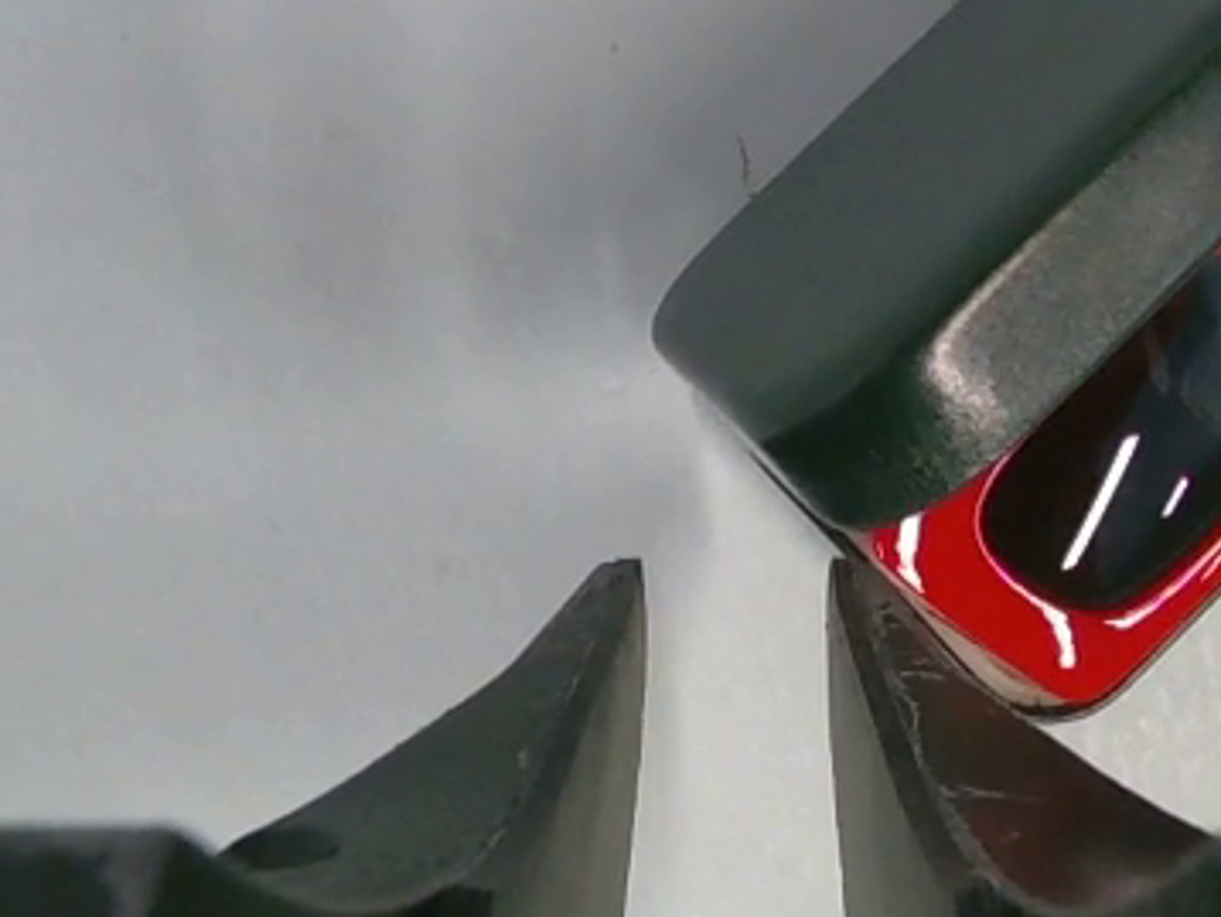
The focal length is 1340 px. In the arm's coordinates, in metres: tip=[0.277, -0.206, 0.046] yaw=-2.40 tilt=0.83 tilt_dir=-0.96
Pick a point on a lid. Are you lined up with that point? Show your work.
Lid: at (915, 291)
Going straight down, the gripper lands at: (700, 513)
Gap right in the picture ≈ 0.011 m
Gap up in the picture ≈ 0.029 m
Picture right, in the arm's axes = (cos(yaw), sin(yaw)) = (cos(-2.40), sin(-2.40)) = (-0.737, -0.675)
Picture up, in the arm's axes = (-sin(yaw), cos(yaw)) = (0.675, -0.737)
Move = gap right × picture right + gap up × picture up = 0.011 × (-0.737, -0.675) + 0.029 × (0.675, -0.737) = (0.011, -0.029) m
Target = tip + move = (0.277, -0.206) + (0.011, -0.029) = (0.288, -0.235) m
Length of the move = √(0.011² + (-0.029)²) = 0.031 m
Lined up (within 0.02 m)? 0.031 ≥ 0.02, so no
